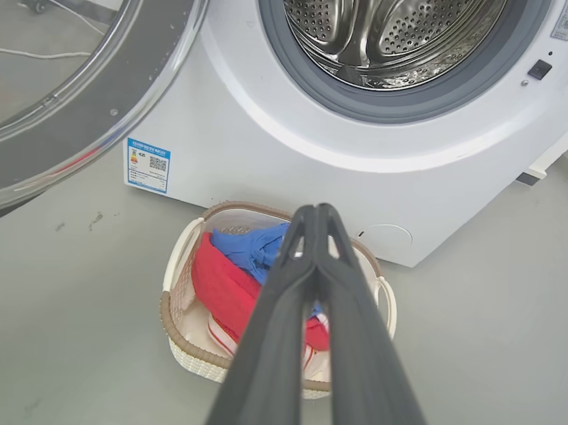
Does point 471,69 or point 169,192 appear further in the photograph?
point 169,192

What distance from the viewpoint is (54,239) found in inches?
22.90

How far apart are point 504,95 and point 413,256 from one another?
377 mm

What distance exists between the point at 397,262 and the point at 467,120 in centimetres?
35.7

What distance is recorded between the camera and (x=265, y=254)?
1.505ft

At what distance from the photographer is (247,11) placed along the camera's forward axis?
15.72 inches

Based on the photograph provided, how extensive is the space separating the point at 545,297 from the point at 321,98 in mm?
848

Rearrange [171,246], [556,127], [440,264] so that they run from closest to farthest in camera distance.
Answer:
[556,127] → [171,246] → [440,264]

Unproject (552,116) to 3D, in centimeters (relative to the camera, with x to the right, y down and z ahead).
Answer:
(36.6, -13.1, 40.2)

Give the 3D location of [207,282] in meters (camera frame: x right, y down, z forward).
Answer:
(-0.102, 0.093, 0.475)

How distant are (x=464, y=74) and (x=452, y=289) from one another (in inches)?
20.64

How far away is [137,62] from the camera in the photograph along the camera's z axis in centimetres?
29.0

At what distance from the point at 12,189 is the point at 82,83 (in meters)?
0.10

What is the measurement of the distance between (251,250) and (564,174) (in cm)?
164.9

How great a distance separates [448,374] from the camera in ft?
2.03

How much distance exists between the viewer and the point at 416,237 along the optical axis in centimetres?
63.9

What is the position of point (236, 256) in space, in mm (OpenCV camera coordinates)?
(-62, 59, 462)

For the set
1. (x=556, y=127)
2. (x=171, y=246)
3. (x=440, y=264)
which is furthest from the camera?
(x=440, y=264)

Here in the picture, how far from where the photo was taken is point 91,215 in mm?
624

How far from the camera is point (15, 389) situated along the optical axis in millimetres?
451

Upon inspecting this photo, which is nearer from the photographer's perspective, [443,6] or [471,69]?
[471,69]

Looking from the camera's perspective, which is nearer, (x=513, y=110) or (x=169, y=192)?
(x=513, y=110)

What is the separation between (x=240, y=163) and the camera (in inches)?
21.93
